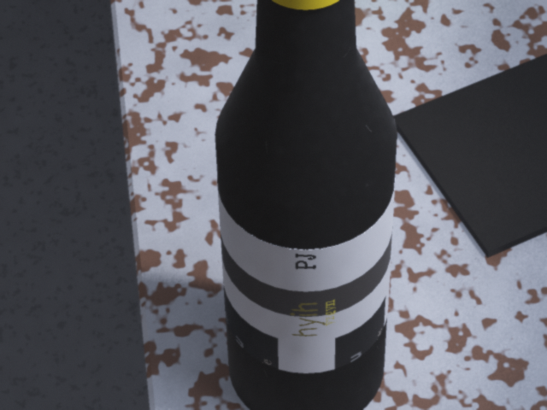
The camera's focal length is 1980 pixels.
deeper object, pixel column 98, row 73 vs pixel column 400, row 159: Pixel column 98, row 73.
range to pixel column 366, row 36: 862 mm.
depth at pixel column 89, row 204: 1936 mm.
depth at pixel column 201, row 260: 790 mm.
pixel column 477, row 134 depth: 822 mm.
